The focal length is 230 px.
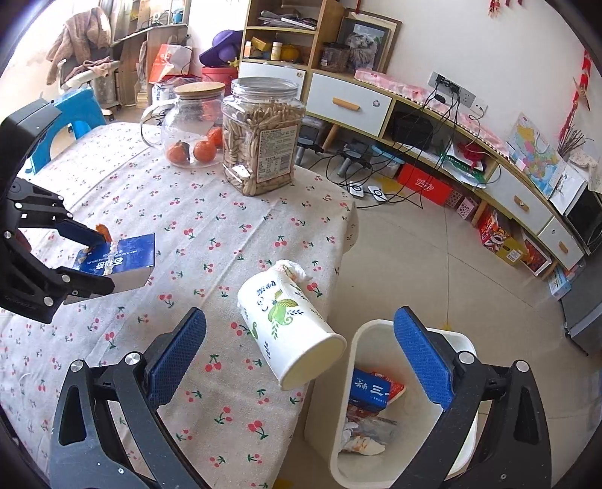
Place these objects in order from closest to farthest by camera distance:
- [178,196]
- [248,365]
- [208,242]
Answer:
[248,365] < [208,242] < [178,196]

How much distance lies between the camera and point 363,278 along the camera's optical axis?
0.65 meters

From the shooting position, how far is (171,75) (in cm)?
109.7

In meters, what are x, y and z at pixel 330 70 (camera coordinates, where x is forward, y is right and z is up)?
(0.840, 0.133, 0.811)

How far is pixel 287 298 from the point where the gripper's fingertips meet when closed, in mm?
27

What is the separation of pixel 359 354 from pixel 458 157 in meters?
0.96

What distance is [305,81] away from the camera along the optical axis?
2.801ft

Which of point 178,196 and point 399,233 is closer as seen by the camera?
point 178,196

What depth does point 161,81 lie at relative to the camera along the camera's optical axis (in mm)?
1098

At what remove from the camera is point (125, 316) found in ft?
0.56

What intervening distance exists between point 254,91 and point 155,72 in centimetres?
170.3

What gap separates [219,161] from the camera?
352 millimetres

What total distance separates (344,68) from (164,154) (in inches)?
39.76

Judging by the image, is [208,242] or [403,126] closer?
[208,242]

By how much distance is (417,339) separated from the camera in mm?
83

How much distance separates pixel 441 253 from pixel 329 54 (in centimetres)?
99.6

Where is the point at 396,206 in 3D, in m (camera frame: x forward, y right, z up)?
(0.920, 0.405, 0.168)

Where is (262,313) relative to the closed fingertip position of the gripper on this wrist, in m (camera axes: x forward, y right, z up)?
(0.024, -0.028, -0.010)

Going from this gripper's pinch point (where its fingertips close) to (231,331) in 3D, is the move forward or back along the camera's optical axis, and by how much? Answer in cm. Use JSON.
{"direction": "forward", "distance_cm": 6.2}

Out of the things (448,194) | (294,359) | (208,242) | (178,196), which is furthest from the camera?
(448,194)

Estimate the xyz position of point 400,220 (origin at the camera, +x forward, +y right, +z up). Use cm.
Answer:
(86.4, 39.5, 10.2)

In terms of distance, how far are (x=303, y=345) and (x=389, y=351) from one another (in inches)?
10.29

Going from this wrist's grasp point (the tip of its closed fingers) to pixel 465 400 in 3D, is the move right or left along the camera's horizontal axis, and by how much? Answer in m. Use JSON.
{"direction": "right", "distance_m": 0.047}

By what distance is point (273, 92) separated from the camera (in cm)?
21.8

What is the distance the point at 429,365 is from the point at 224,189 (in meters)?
0.31

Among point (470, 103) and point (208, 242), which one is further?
point (470, 103)

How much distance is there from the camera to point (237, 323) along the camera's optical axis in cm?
19.7
